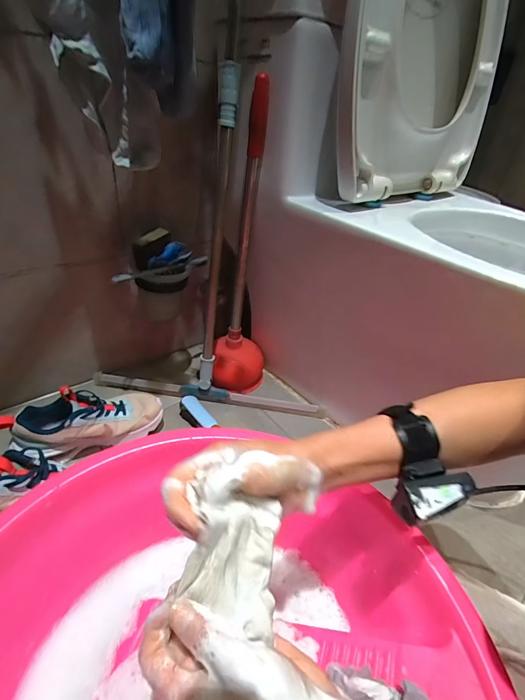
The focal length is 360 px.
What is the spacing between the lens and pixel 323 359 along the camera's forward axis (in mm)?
720

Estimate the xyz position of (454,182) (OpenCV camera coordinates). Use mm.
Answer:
(362, -317, 678)

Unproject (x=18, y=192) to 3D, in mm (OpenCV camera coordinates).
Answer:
(-358, -230, 527)

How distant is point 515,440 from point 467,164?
565mm

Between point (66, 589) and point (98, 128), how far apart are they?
0.54m

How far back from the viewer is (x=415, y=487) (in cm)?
30.5

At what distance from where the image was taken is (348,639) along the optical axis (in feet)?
1.16

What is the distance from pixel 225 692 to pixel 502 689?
249mm

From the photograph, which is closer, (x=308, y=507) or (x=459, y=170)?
(x=308, y=507)

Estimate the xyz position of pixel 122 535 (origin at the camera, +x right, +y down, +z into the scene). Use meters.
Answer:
(-0.178, 0.235, 0.454)

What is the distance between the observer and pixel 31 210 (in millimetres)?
548

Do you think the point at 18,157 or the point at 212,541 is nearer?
the point at 212,541

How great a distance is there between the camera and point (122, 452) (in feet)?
1.47

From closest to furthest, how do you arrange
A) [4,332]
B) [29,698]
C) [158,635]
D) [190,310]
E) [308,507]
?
1. [158,635]
2. [308,507]
3. [29,698]
4. [4,332]
5. [190,310]

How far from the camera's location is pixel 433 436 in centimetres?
32.0

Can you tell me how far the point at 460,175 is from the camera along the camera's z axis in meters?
0.68

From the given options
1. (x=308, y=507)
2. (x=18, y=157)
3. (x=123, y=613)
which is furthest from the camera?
(x=18, y=157)

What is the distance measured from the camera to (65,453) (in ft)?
1.97

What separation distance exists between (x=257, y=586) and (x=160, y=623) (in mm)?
71

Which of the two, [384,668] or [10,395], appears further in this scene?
[10,395]

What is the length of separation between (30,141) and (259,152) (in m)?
0.33

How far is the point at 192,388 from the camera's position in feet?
2.43

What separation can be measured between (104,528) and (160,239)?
1.480 ft
